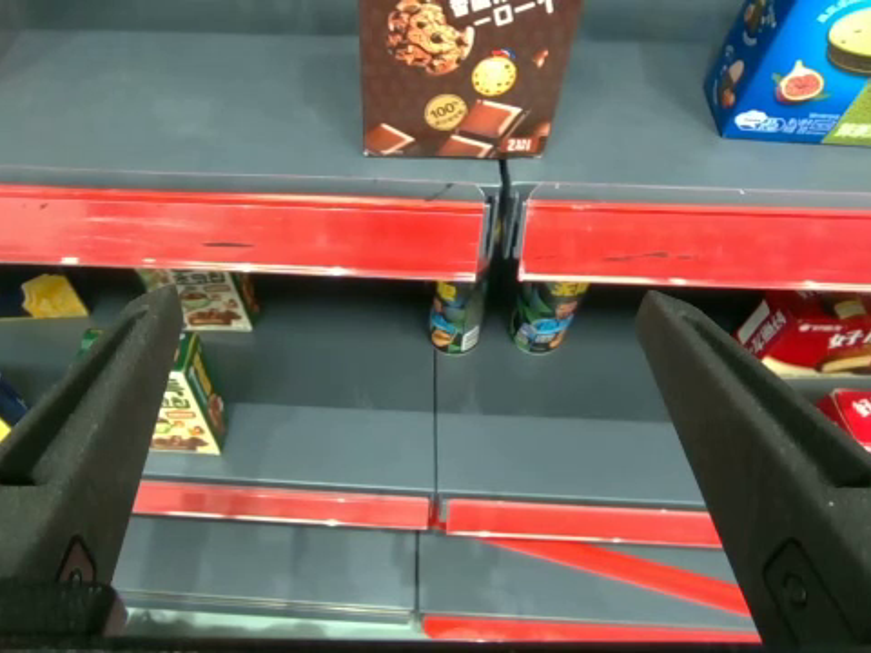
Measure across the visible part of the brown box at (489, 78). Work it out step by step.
True size ≈ 9.5 cm
Endpoints: (362, 78), (563, 78)
Size in the image = 563 - 362 = 201 px
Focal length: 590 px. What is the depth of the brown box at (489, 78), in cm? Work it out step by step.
Depth = focal length × true size / size in the image = 590 × 9.5 / 201 = 27.9 cm
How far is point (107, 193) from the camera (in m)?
0.30
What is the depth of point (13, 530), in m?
0.07
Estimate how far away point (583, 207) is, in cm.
29.4
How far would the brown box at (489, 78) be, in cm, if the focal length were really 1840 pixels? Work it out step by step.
Depth = focal length × true size / size in the image = 1840 × 9.5 / 201 = 87.0 cm
